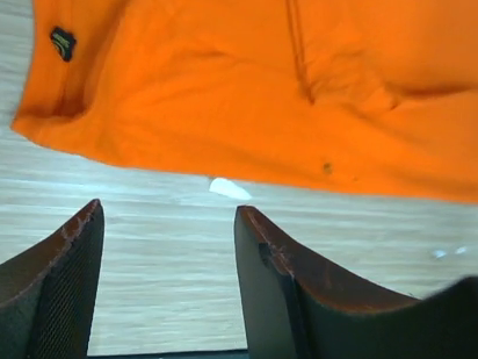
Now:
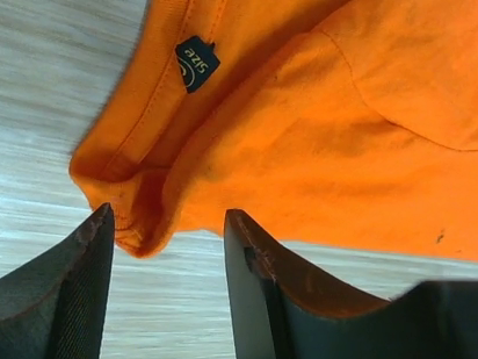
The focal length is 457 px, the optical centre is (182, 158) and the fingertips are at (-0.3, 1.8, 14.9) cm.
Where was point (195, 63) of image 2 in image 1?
[62, 42]
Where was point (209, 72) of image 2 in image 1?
[71, 46]
